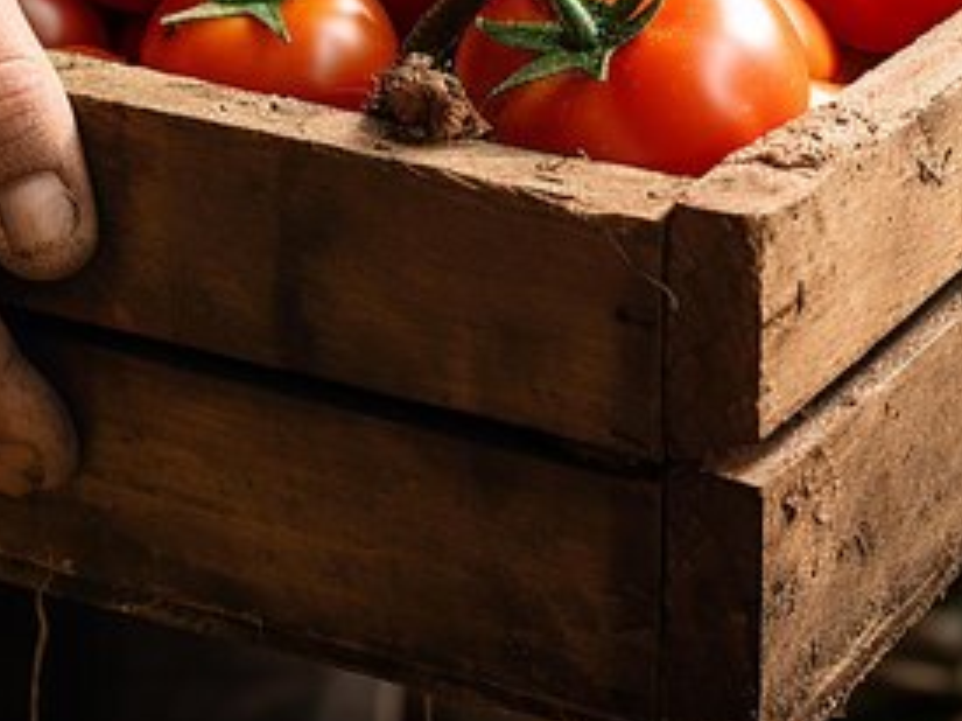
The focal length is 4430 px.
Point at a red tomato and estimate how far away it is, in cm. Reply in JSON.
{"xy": [655, 71], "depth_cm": 90.2}
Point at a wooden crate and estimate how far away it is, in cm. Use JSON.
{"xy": [467, 355], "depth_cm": 88.5}
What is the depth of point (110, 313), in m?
0.924
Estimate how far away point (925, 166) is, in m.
0.903
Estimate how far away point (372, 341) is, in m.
0.895
